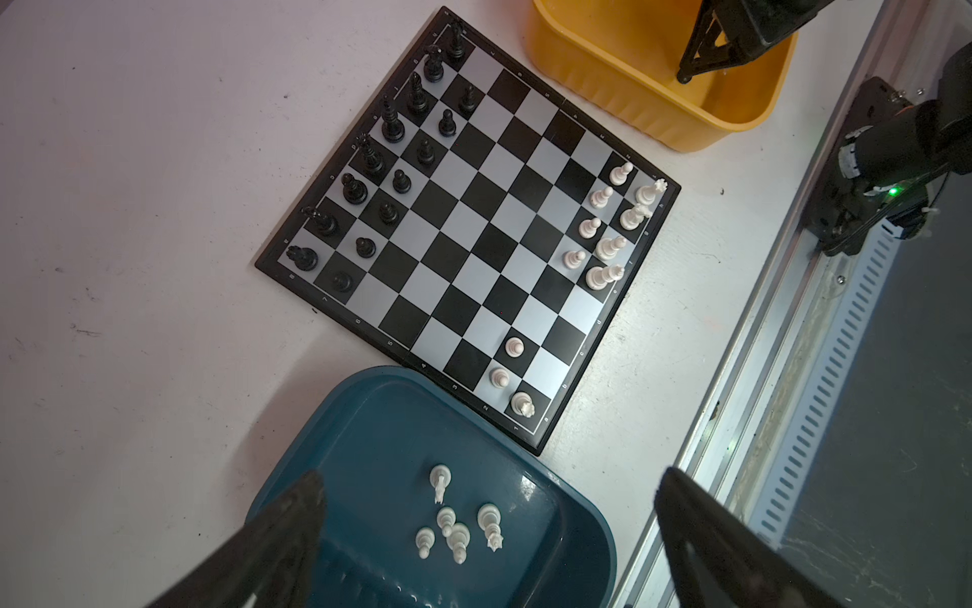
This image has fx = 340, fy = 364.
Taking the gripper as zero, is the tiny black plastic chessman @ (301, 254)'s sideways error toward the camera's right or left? left
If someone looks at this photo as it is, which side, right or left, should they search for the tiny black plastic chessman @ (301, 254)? left
